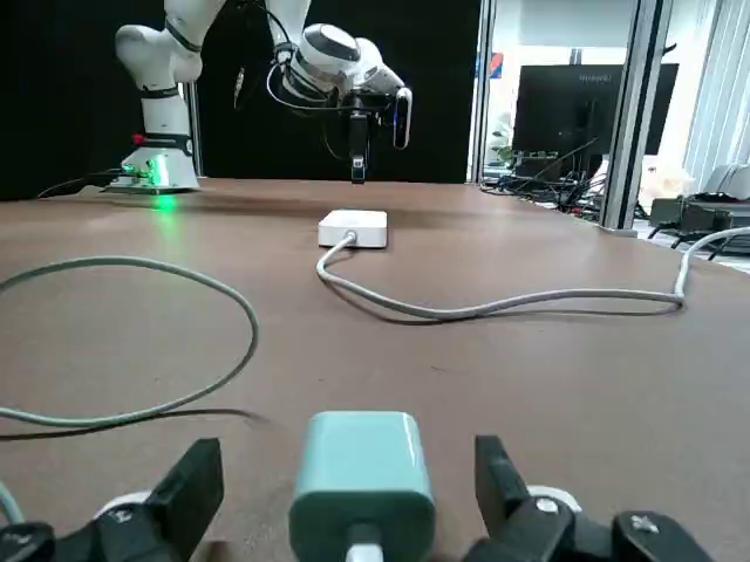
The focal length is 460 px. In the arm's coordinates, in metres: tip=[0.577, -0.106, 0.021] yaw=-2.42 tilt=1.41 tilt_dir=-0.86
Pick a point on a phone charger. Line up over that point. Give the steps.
Phone charger: at (355, 468)
Spot straight below the gripper: (351, 441)
Offset right in the image ≈ 0.002 m
Offset up in the image ≈ -0.018 m
Image right, in the arm's axes = (cos(yaw), sin(yaw)) = (cos(-2.42), sin(-2.42)) = (-0.751, -0.661)
Image up, in the arm's axes = (-sin(yaw), cos(yaw)) = (0.661, -0.751)
Move = offset right * image right + offset up * image up = 0.002 * (-0.751, -0.661) + (-0.018) * (0.661, -0.751) = (-0.013, 0.012) m
Target = tip + move = (0.577, -0.106) + (-0.013, 0.012) = (0.564, -0.094) m
Length of the move = sqrt((-0.013)^2 + 0.012^2) = 0.018 m
Already lined up (within 0.02 m)? 0.018 < 0.02, so yes
